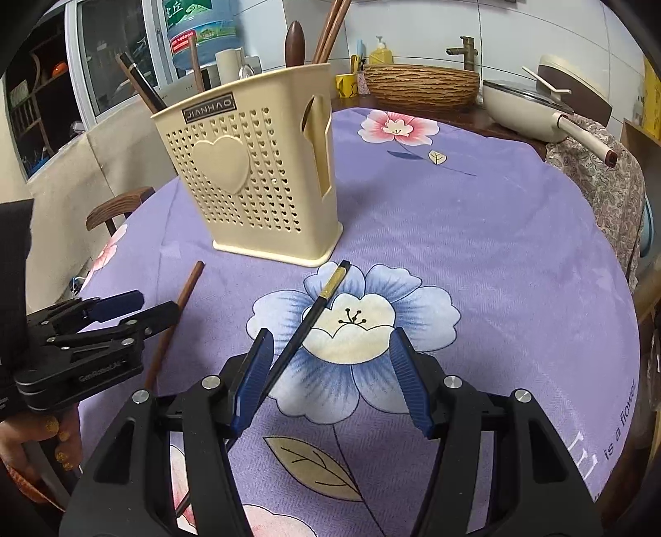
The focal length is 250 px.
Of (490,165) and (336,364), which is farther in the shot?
(490,165)

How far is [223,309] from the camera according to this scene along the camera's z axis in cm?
19.6

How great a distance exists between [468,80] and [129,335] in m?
0.846

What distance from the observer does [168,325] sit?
15.6 cm

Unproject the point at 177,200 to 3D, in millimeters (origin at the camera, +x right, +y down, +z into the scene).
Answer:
(-256, -111, 363)

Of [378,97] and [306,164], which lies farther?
[378,97]

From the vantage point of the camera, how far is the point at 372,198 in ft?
0.922

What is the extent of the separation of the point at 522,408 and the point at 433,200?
247 millimetres

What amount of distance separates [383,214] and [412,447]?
0.213 metres

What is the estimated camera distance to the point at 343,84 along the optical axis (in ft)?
2.757

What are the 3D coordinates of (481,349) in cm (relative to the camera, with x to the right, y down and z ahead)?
(9.7, 5.4, 13.6)

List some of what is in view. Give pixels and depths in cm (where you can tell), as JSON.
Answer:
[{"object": "lid", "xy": [529, 90]}, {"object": "patterned cloth", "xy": [599, 182]}, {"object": "woven basket", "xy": [422, 85], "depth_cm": 52.1}, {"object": "gold band", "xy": [334, 281]}]

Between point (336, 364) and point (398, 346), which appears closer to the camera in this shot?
point (398, 346)

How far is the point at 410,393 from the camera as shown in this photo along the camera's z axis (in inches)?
3.31

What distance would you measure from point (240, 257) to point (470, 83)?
29.77 inches

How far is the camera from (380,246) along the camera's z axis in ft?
0.729

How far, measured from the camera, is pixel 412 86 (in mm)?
535

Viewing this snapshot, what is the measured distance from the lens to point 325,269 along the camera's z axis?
212 millimetres
